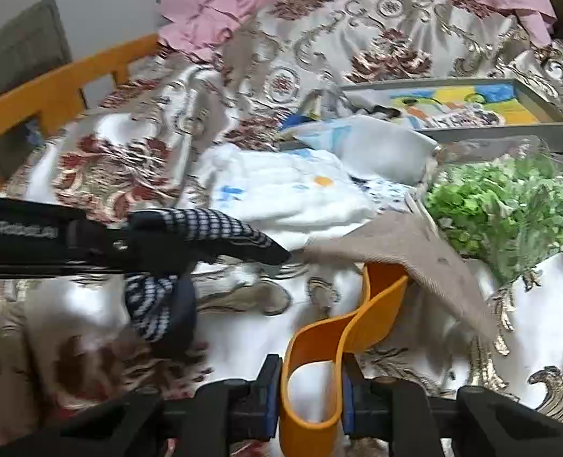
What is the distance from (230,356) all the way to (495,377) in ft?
0.51

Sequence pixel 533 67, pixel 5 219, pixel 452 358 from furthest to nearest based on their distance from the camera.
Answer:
pixel 533 67 → pixel 452 358 → pixel 5 219

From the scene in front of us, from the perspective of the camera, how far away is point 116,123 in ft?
1.58

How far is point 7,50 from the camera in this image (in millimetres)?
1445

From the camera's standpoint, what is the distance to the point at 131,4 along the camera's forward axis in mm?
1258

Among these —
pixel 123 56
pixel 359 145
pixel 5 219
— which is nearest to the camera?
pixel 5 219

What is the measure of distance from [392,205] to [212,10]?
3.184ft

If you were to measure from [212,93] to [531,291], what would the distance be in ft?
1.77

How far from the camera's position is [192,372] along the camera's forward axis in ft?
0.72

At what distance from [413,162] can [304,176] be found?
0.442ft

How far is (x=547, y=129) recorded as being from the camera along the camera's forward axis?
14.47 inches

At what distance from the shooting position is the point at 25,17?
1.34m

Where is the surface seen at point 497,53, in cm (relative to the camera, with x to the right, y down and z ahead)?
(39.4, -34.0, 62.7)

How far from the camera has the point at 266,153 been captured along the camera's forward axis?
32.7 centimetres

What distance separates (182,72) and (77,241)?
0.58 m

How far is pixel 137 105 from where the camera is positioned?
0.54 meters

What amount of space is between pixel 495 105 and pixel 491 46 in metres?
0.19

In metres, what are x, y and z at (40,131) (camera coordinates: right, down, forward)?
(-0.438, -0.184, 0.627)

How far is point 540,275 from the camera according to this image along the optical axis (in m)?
0.23

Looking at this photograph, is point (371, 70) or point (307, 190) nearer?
point (307, 190)

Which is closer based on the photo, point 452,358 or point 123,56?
point 452,358

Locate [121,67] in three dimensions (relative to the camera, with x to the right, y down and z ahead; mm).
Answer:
(-367, -374, 825)

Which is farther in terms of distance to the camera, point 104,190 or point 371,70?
point 371,70
